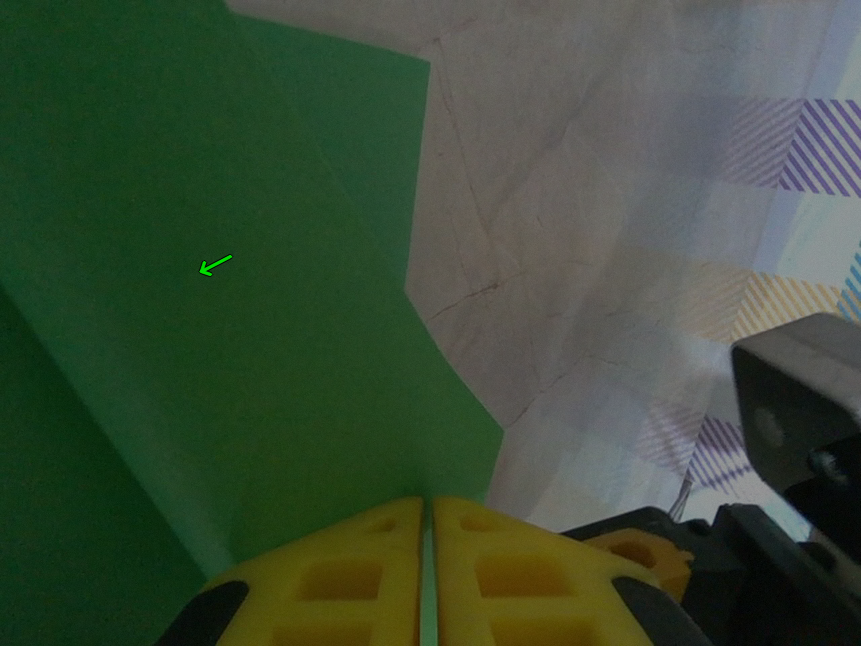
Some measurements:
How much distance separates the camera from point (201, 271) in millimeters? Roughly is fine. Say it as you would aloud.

fifty-six millimetres

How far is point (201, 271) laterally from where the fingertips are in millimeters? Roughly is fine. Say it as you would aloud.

left twenty-five millimetres

